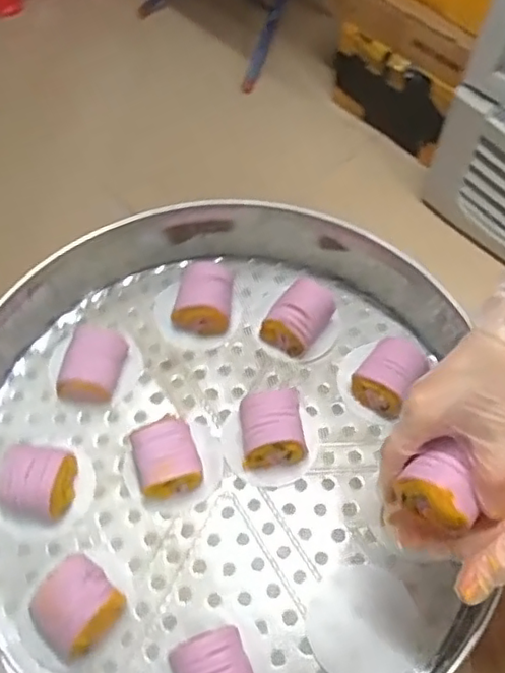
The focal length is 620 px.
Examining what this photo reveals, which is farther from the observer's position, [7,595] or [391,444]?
[7,595]

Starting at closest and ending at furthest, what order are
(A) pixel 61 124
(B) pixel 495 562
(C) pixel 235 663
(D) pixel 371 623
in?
(B) pixel 495 562 < (C) pixel 235 663 < (D) pixel 371 623 < (A) pixel 61 124

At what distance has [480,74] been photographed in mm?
1165

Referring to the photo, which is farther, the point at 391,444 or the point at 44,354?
the point at 44,354

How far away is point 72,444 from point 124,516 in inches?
3.56

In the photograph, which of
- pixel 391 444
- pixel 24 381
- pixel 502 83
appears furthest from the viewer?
pixel 502 83

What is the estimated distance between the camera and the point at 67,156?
1.767m

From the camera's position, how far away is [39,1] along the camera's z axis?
5.643 feet

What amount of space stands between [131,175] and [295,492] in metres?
1.392

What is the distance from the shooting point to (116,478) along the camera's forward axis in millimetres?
607

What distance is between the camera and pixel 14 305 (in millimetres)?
612

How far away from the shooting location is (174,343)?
0.675 metres

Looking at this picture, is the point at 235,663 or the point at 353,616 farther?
the point at 353,616

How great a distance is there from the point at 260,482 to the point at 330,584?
0.366 ft

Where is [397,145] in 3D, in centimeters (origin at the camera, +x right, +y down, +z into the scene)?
(38.4, -50.3, 163.6)

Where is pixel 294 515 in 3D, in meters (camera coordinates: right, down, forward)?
(0.039, 0.170, 0.590)

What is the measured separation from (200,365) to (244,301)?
0.310 feet

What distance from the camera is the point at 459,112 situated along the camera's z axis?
1.209m

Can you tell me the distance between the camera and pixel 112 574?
1.826ft

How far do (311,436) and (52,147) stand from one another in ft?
4.779

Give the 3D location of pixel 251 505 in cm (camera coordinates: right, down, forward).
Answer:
(-0.1, 16.2, 59.6)

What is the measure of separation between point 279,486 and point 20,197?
1.544 m

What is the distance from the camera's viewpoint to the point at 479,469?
380 mm
